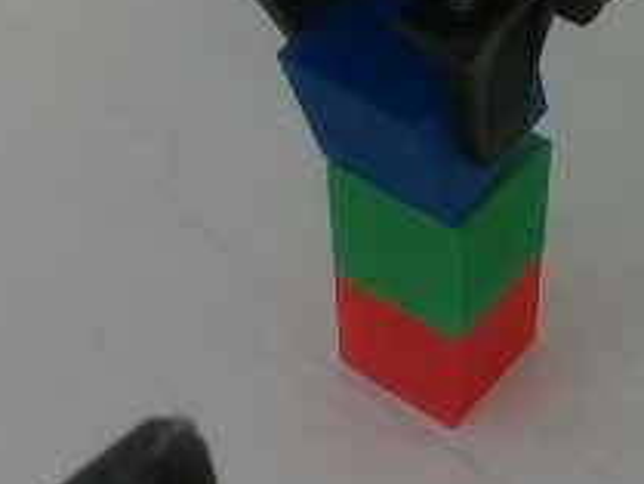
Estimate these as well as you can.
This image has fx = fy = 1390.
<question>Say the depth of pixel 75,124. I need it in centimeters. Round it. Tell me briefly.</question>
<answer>It's roughly 59 cm from the lens.</answer>
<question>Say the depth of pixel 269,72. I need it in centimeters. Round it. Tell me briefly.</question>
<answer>It's roughly 61 cm from the lens.</answer>
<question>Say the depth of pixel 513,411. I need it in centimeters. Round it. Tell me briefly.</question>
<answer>It's roughly 49 cm from the lens.</answer>
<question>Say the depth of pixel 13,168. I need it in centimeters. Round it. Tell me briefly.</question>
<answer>It's roughly 58 cm from the lens.</answer>
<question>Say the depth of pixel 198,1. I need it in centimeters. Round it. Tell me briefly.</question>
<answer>It's roughly 64 cm from the lens.</answer>
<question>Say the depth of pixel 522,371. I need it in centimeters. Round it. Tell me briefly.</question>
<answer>It's roughly 50 cm from the lens.</answer>
